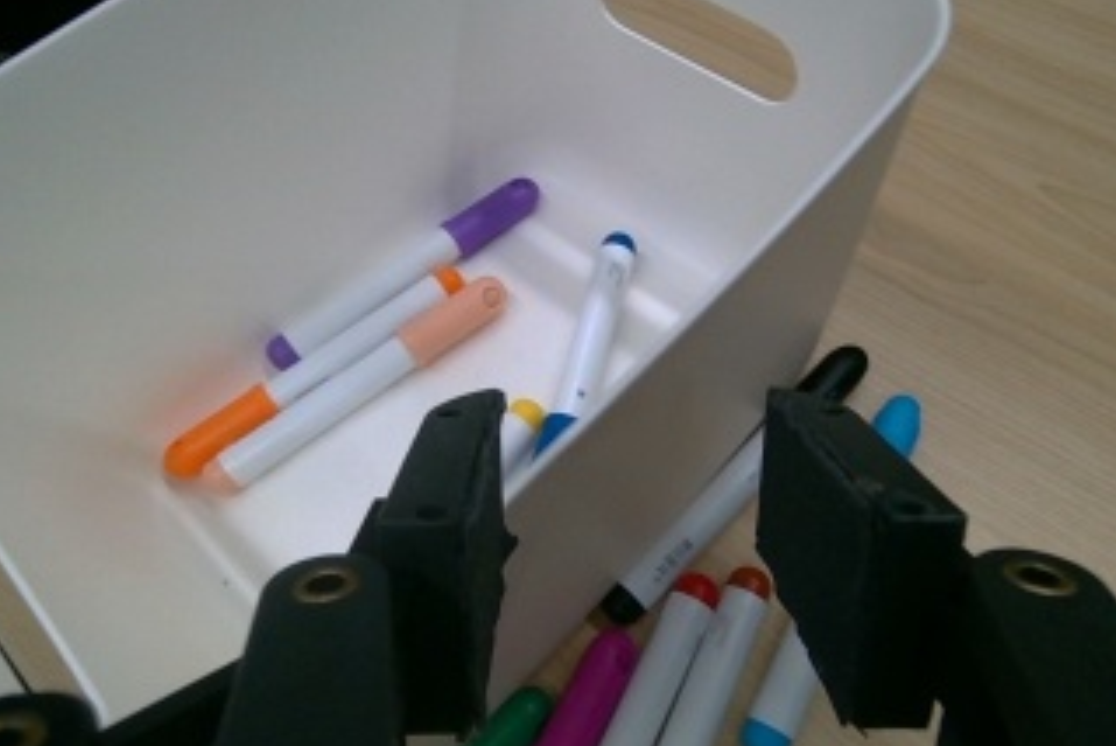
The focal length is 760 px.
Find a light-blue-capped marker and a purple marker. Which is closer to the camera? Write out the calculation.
Light-blue-capped marker: pixel (785, 698), depth ≈ 22.7 cm
Purple marker: pixel (453, 243), depth ≈ 31.6 cm
Comparison: 22.7 < 31.6
Closer: light-blue-capped marker
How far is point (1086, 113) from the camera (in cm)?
34.6
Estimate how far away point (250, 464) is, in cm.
27.6
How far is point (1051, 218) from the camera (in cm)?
32.0
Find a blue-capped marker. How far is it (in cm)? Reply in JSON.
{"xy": [617, 250], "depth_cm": 31.1}
